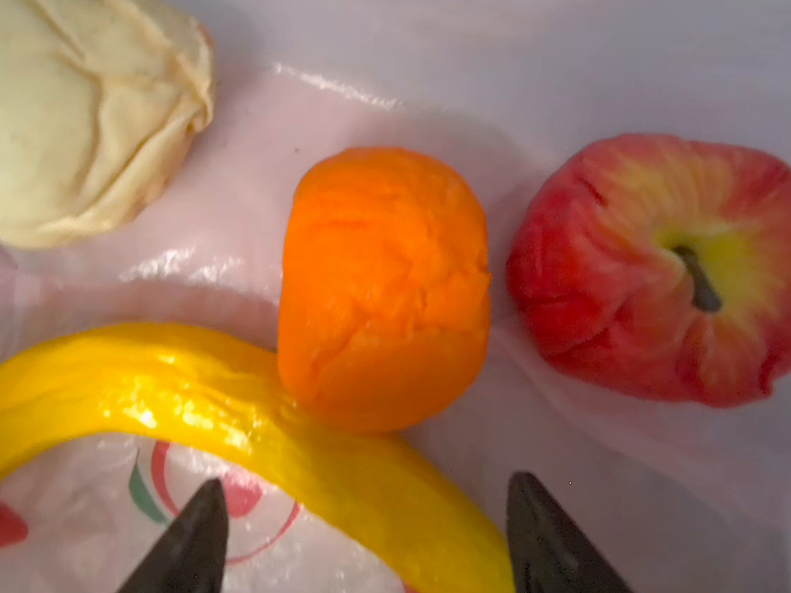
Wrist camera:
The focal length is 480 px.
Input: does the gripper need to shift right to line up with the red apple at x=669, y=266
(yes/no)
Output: yes
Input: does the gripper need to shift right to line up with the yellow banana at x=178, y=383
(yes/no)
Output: no
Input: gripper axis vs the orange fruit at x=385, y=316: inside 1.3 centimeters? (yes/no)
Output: no
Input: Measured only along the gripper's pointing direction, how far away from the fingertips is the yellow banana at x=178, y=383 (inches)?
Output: 1.5 inches
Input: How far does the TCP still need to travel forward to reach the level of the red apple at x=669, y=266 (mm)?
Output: 35 millimeters
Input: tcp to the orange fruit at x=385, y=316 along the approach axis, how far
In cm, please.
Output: 2.6 centimeters
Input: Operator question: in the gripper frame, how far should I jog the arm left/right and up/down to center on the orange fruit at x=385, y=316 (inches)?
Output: right 0.3 inches, up 0.9 inches
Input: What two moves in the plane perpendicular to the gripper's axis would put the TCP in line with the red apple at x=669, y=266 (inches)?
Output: right 2.9 inches, up 1.1 inches
